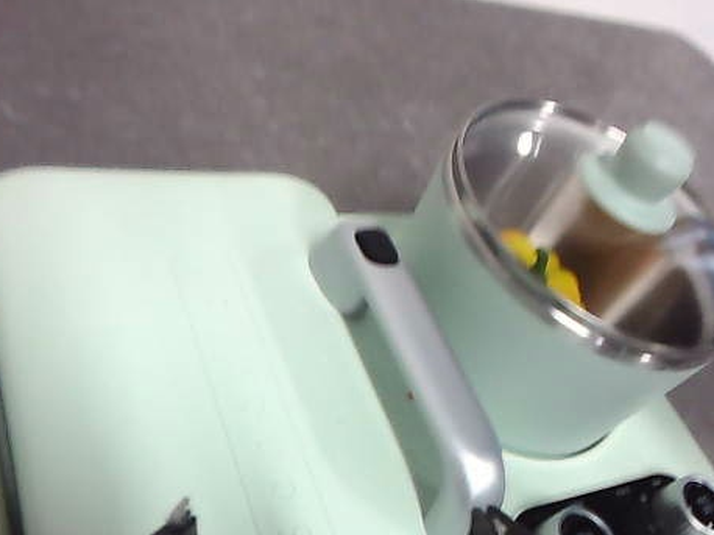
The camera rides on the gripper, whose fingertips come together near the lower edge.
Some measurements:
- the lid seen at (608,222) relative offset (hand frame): Right 12.0 centimetres; up 1.8 centimetres; forward 21.6 centimetres
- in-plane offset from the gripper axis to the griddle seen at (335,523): Left 0.2 centimetres; down 7.2 centimetres
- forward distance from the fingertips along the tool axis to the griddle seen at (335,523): 11.3 centimetres
